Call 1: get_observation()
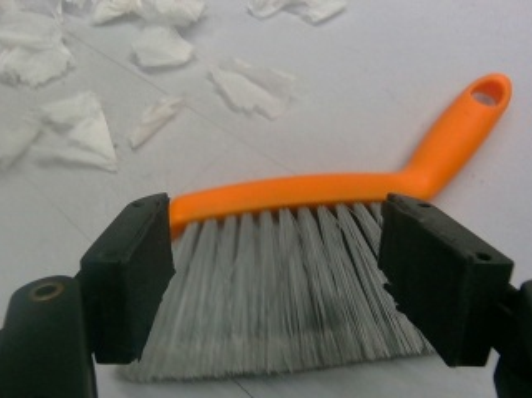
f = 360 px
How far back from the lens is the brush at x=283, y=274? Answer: About 0.135 m.
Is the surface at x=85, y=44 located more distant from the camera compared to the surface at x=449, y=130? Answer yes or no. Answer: Yes.
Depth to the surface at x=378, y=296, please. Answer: About 0.128 m.
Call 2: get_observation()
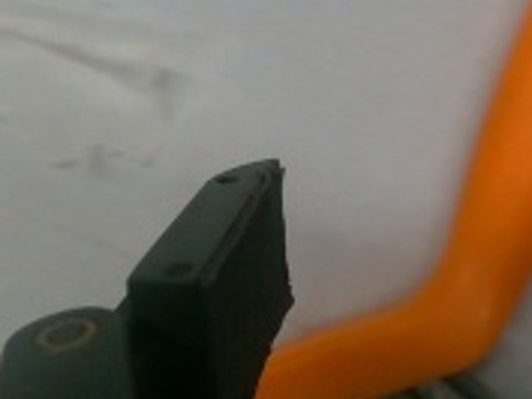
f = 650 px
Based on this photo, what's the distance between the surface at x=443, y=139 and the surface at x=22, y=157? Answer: About 0.104 m.
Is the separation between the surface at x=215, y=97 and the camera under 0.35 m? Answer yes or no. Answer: Yes.
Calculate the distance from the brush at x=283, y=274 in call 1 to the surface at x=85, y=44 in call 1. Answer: About 0.218 m.
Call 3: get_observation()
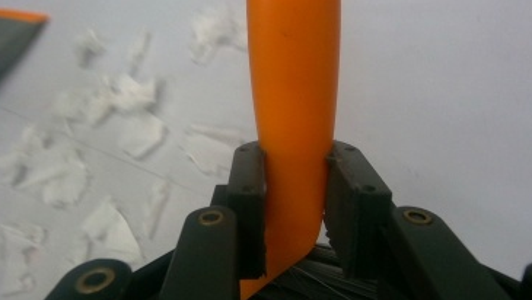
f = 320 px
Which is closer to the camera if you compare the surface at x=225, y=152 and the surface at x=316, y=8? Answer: The surface at x=316, y=8.
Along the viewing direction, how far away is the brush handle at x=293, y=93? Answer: About 0.085 m.
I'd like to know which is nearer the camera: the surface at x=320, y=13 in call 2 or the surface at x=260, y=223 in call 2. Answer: The surface at x=260, y=223 in call 2.
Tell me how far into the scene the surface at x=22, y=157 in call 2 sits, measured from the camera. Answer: About 0.177 m.
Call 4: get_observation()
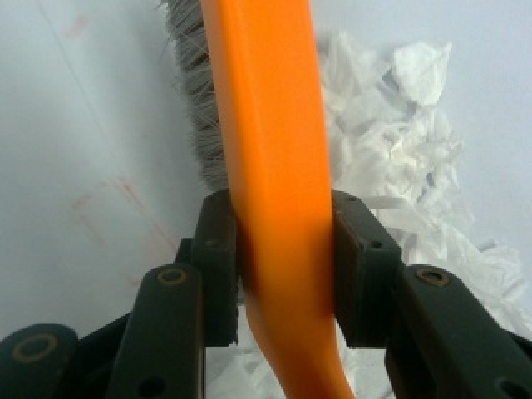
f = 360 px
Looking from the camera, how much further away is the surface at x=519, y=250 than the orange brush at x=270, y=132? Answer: About 0.111 m.
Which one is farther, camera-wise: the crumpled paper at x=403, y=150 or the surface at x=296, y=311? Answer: The crumpled paper at x=403, y=150.
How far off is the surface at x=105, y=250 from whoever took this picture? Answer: About 0.150 m.
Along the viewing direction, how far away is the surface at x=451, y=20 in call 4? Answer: About 0.200 m.
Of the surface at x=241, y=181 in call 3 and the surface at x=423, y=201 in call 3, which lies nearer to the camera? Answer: The surface at x=241, y=181 in call 3.
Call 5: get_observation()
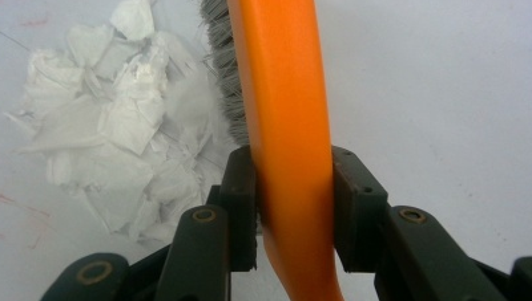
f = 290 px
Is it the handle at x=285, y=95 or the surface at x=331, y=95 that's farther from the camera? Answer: The surface at x=331, y=95.
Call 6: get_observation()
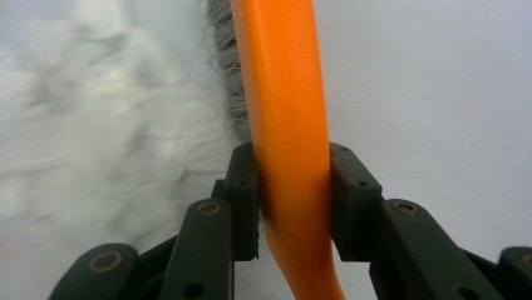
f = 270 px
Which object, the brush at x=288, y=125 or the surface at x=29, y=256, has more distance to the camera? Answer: The surface at x=29, y=256.
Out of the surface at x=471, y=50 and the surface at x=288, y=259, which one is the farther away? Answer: The surface at x=471, y=50.
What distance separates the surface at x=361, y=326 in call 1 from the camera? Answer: About 0.123 m.
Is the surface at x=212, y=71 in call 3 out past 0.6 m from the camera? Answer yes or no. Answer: No.
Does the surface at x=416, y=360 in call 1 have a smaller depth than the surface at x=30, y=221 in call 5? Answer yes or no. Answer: Yes.
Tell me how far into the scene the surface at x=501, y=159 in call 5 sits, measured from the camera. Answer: About 0.196 m.
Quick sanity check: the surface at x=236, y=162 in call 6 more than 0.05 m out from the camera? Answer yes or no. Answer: Yes.
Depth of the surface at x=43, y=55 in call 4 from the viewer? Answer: About 0.155 m.
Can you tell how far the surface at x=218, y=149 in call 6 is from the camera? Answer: About 0.154 m.
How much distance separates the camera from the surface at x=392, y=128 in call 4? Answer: About 0.181 m.
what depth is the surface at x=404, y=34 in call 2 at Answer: About 0.149 m.
